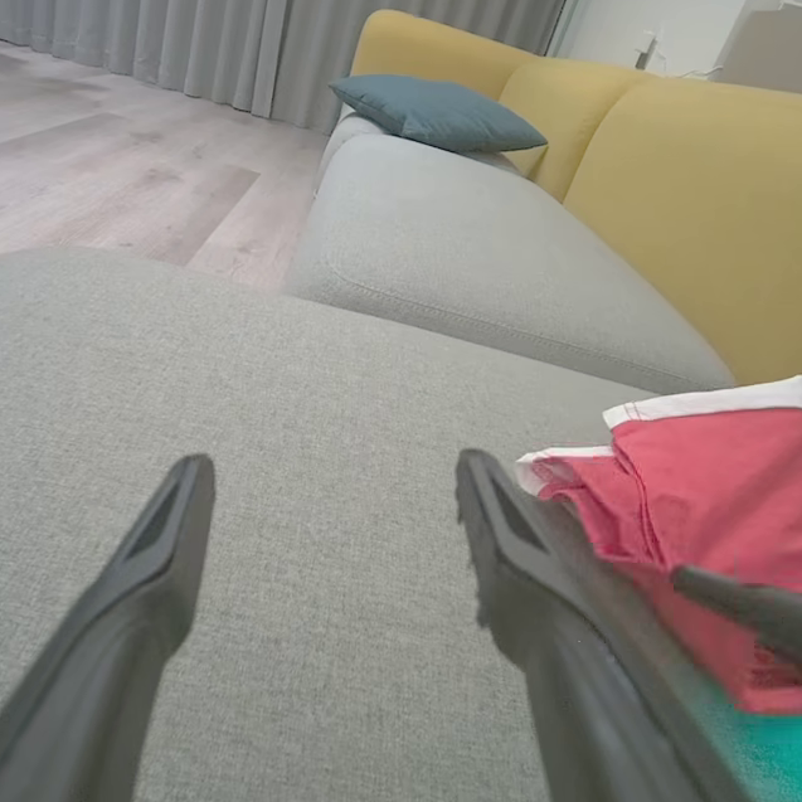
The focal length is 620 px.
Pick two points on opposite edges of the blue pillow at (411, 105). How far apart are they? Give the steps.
True size ≈ 65.3 cm
Endpoints: (332, 82), (545, 144)
Size in pixels = √((545 - 332)² + (144 - 82)²) = 222 px
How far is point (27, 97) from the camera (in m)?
2.43
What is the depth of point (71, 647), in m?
0.07
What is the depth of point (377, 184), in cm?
100.0
